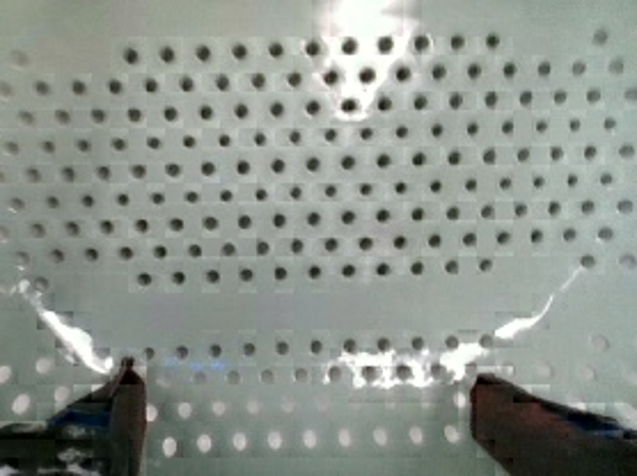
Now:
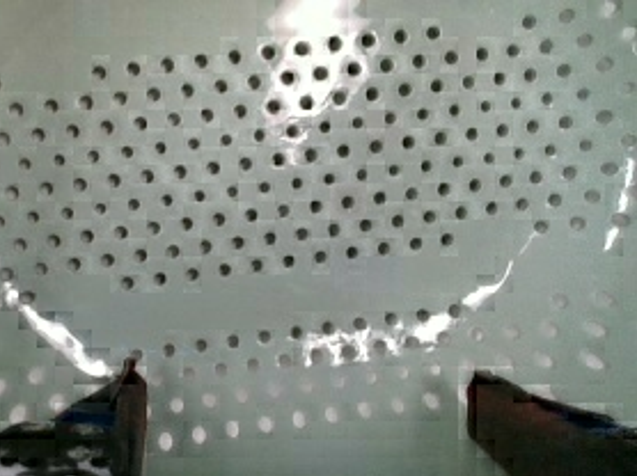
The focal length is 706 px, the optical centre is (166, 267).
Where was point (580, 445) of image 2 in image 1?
on the gripper
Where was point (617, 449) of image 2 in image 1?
on the gripper
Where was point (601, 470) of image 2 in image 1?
on the gripper
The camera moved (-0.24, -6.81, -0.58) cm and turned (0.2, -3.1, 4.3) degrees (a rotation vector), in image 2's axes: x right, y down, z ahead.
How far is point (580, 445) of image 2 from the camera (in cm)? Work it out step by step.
In image 1: it moves with the camera, so can't triangulate
Depth ≈ 12.8 cm
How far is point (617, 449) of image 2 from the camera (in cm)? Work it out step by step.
In image 1: it moves with the camera, so can't triangulate
Depth ≈ 12.0 cm
